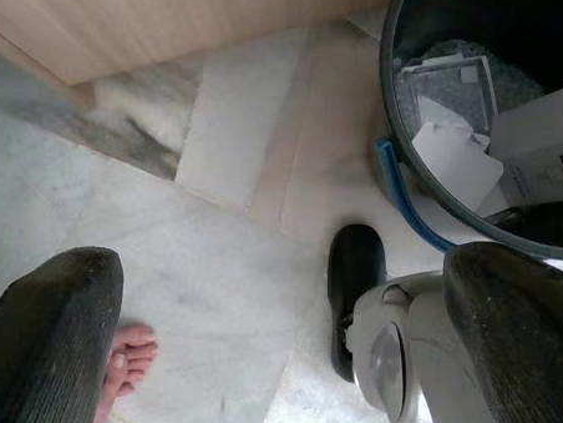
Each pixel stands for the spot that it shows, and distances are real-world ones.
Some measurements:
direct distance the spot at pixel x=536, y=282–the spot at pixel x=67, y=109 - 27.6 in
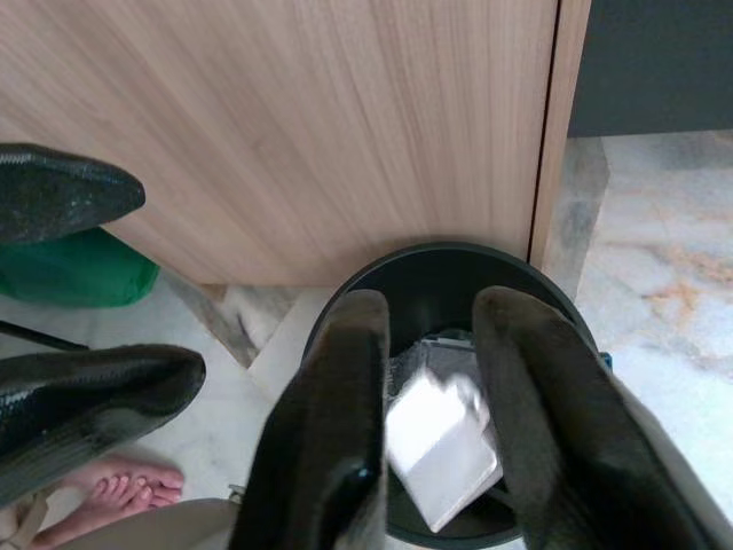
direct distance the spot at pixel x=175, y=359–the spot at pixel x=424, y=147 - 13.4 in
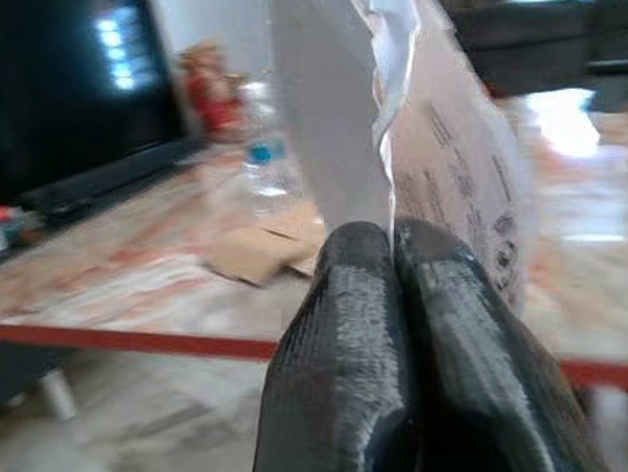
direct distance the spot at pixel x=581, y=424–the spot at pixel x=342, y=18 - 3.5 in
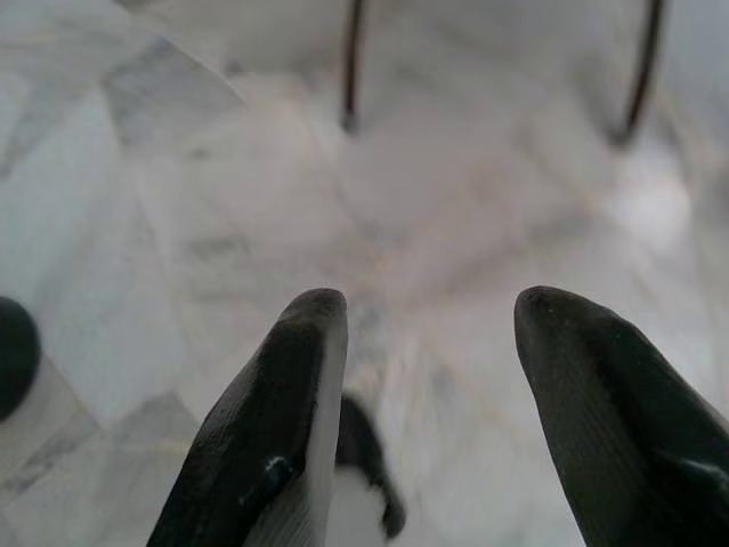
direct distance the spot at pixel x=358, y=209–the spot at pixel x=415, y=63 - 12.1 in
